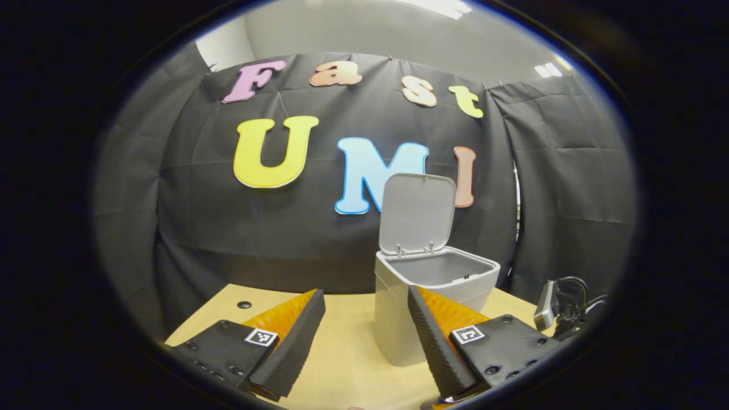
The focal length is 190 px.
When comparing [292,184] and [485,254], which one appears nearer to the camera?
[292,184]

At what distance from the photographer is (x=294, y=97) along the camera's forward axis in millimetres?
686

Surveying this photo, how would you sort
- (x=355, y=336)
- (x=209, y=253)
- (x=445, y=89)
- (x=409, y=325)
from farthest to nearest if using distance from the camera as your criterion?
(x=445, y=89) > (x=209, y=253) > (x=355, y=336) > (x=409, y=325)

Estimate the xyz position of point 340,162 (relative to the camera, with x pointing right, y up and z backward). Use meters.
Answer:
(-0.084, 0.223, -0.709)

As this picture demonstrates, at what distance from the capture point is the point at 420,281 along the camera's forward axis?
1.528 feet

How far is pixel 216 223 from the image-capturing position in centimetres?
64.1

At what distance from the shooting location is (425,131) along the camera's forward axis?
0.77 m

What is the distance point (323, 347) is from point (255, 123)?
1024mm

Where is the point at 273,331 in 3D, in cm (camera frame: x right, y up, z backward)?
(-5.0, -7.8, -7.3)

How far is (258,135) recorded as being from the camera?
2.159 ft

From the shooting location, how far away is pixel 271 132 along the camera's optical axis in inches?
26.51

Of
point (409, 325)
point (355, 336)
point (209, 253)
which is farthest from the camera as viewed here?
point (209, 253)

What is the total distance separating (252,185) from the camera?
0.66 metres

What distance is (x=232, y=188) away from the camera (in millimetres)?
650

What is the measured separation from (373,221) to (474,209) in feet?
1.81

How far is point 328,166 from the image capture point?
0.70 m

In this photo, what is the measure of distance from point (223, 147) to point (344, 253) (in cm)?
80.7

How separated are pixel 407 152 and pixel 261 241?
76.4cm

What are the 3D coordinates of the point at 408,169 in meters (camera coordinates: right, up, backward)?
(0.201, 0.200, -0.745)

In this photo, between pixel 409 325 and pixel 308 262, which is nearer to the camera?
pixel 409 325

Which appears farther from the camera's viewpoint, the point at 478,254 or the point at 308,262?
the point at 478,254

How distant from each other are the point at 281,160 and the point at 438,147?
0.72 m

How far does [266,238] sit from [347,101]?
79.3cm
